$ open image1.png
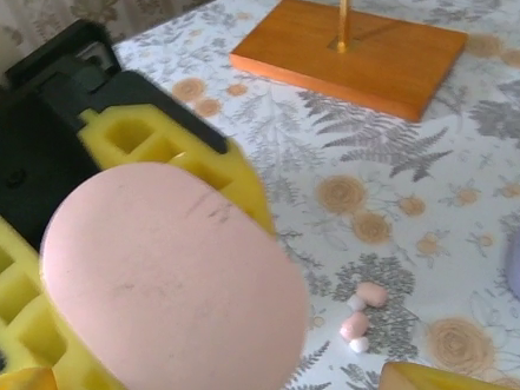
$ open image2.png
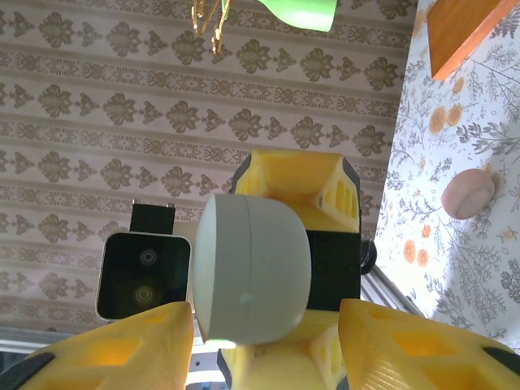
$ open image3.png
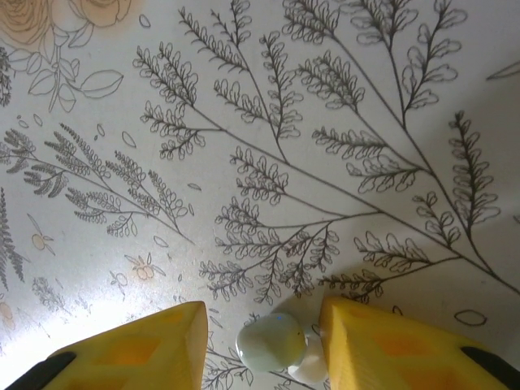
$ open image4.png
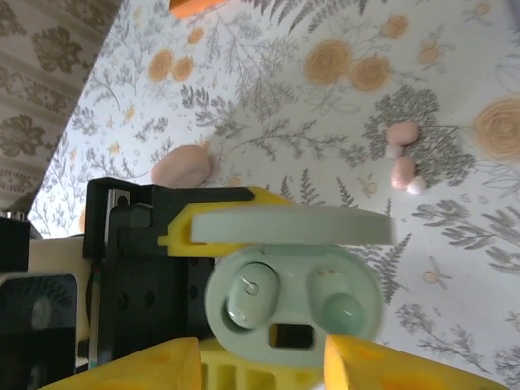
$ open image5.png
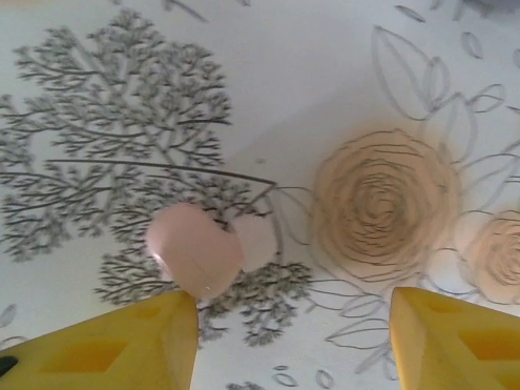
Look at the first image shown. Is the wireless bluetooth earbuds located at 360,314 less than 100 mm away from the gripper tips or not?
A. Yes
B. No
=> B. No
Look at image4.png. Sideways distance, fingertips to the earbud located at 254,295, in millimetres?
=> left 2 mm
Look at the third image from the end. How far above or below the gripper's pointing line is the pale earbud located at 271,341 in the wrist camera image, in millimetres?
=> down 4 mm
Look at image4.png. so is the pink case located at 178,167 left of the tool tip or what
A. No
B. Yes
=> B. Yes
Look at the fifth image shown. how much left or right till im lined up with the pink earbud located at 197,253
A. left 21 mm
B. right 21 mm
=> A. left 21 mm
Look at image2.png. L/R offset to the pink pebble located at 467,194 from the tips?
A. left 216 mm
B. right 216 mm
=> B. right 216 mm
